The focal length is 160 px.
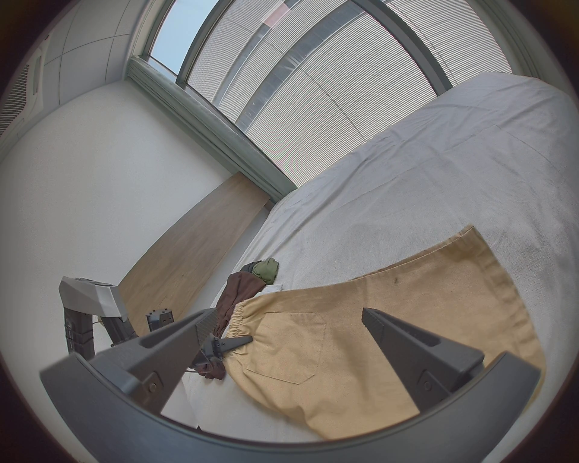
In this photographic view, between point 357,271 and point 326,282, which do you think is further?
point 326,282

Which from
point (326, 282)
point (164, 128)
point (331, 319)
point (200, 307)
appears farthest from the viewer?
point (164, 128)

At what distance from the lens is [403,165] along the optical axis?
0.384 m

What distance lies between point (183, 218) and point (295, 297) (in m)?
0.963

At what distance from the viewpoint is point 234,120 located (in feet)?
3.801

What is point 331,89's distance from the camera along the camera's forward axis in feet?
2.609

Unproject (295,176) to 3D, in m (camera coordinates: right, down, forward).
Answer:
(0.057, -0.478, 1.321)

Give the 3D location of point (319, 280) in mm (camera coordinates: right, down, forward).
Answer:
(71, 115, 351)

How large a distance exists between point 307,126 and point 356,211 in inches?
36.53

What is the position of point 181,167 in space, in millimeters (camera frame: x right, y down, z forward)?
(-872, -524, 1069)

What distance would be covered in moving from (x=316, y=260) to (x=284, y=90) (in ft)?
3.902

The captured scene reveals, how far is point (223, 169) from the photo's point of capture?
1337 millimetres

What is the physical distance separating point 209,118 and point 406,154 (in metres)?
1.384

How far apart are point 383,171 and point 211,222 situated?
3.396ft

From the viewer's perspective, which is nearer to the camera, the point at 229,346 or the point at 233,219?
the point at 229,346

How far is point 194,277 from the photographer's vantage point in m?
0.815

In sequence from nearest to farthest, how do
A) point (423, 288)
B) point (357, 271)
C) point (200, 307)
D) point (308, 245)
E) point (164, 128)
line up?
1. point (423, 288)
2. point (357, 271)
3. point (308, 245)
4. point (200, 307)
5. point (164, 128)

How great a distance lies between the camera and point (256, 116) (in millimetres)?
1078

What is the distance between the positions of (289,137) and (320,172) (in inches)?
14.44

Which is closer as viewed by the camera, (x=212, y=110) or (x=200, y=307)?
(x=200, y=307)

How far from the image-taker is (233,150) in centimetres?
118.2

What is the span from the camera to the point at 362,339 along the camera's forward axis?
180 mm

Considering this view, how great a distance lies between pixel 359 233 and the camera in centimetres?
35.5
